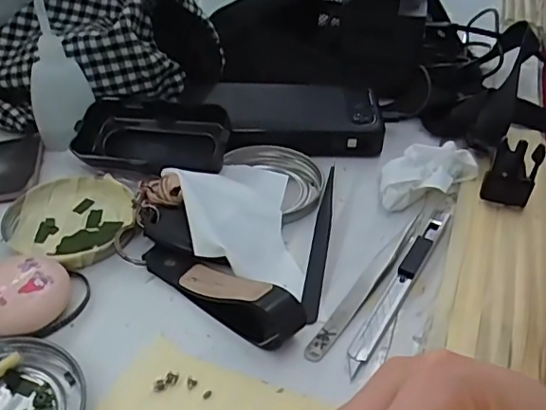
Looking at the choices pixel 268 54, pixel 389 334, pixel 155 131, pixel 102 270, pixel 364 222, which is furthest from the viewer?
pixel 268 54

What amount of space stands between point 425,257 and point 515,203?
0.275ft

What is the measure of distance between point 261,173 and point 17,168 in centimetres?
16.8

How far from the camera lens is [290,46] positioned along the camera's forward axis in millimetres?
512

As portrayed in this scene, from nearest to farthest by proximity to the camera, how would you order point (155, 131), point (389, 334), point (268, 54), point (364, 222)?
point (389, 334)
point (364, 222)
point (155, 131)
point (268, 54)

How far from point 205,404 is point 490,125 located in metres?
0.302

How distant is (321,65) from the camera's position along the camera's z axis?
1.655 ft

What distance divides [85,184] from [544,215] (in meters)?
0.307

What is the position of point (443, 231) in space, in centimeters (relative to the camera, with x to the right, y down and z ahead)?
(10.6, 1.6, 34.3)

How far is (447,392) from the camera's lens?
0.486ft

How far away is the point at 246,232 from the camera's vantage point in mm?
326

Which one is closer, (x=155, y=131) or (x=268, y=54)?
(x=155, y=131)

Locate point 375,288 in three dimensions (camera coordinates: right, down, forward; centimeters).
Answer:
(5.7, 4.6, 30.2)

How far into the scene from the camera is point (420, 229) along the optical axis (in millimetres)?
354

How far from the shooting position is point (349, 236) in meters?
0.346

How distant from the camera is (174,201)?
0.331 meters

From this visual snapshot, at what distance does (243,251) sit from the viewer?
12.25 inches

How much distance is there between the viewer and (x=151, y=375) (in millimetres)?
263

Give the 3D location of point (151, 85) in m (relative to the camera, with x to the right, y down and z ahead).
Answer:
(-0.094, -0.092, 0.424)

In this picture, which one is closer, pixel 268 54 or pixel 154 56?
pixel 154 56

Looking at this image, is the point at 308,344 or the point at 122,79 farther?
the point at 122,79

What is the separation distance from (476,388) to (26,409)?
0.198 metres

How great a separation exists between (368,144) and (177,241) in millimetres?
169
